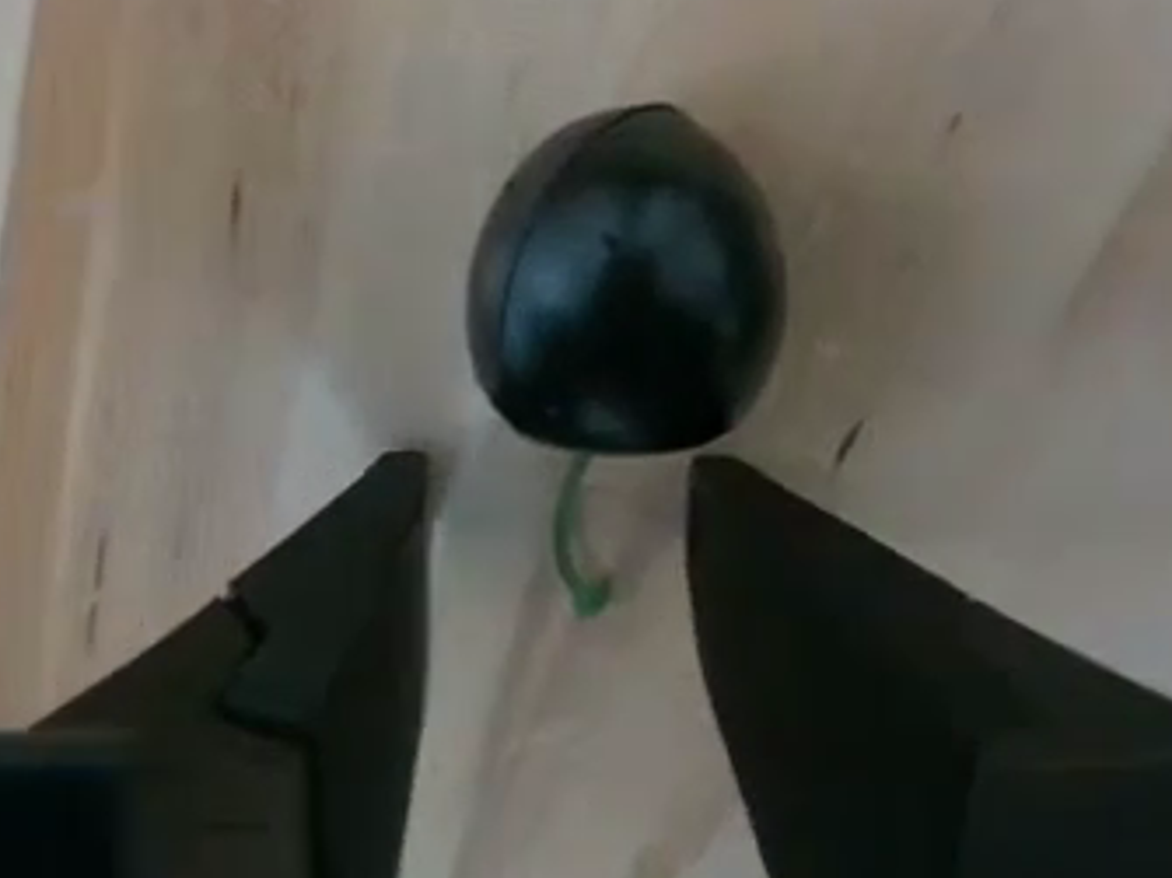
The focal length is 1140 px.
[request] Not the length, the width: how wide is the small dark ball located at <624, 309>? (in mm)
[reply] Maybe 25 millimetres.
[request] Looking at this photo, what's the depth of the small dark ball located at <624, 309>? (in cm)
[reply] Somewhere near 9 centimetres.
